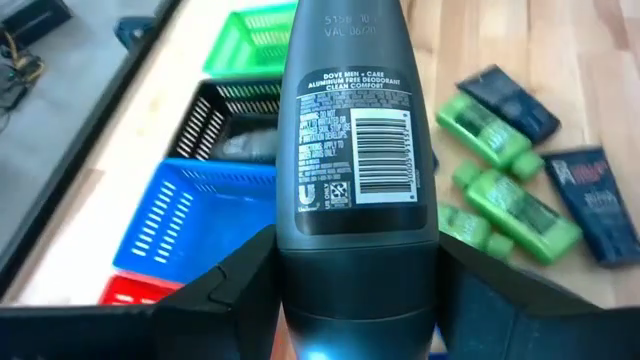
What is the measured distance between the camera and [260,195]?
0.328 metres

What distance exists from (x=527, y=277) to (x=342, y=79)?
0.063m

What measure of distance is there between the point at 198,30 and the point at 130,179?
27.5 cm

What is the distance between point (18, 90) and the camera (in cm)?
231.2

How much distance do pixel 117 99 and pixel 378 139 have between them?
526 mm

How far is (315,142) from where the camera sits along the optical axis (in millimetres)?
82

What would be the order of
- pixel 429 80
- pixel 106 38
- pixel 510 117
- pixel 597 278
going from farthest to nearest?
pixel 106 38, pixel 429 80, pixel 510 117, pixel 597 278

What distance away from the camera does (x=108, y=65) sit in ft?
7.279

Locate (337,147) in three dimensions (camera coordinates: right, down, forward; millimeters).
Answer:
(4, -9, 80)

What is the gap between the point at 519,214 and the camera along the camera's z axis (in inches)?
9.74

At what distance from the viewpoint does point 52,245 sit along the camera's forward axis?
38.6 centimetres

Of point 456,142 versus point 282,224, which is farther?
point 456,142

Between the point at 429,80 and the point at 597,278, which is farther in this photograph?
the point at 429,80

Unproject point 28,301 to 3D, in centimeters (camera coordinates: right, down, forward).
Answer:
(-32.7, 13.2, 35.6)

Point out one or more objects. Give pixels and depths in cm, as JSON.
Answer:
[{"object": "grey oval tube", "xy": [356, 150], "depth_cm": 7.9}]

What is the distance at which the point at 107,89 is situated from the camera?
0.483 m

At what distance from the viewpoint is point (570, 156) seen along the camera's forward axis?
27.2cm

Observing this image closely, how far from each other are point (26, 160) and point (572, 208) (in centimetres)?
260.9
